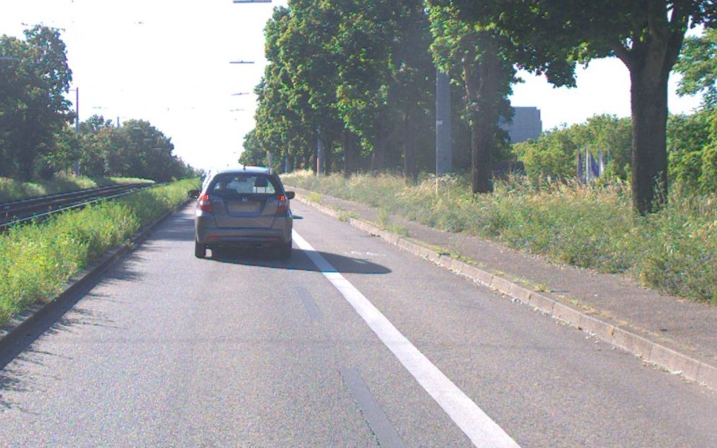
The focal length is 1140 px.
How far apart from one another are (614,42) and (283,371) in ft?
39.4

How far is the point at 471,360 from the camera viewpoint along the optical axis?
9.52 m

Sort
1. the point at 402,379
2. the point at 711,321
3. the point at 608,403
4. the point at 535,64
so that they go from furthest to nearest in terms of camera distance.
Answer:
the point at 535,64, the point at 711,321, the point at 402,379, the point at 608,403

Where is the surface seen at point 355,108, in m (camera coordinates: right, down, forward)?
(-0.16, -5.37, 55.38)

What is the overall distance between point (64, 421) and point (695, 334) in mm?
5978

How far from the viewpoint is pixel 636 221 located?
57.7ft

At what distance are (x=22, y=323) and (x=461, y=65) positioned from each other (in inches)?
933

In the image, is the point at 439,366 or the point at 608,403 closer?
the point at 608,403

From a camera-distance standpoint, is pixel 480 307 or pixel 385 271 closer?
pixel 480 307

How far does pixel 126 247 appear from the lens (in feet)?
64.1

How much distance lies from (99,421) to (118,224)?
1351 cm

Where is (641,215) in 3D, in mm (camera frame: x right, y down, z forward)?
(4484, -141, 18597)

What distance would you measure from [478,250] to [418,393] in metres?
12.4

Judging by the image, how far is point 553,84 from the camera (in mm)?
30787

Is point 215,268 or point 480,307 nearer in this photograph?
point 480,307

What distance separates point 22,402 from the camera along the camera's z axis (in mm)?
7307

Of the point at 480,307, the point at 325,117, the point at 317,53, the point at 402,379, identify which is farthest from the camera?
the point at 325,117

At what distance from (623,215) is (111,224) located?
872 centimetres

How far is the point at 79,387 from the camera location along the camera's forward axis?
7.88 metres

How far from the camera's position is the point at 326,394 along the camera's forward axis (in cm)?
782

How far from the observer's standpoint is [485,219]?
23874 mm

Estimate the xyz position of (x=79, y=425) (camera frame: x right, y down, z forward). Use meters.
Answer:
(-1.65, 1.14, 6.67)

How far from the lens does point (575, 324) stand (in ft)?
40.0
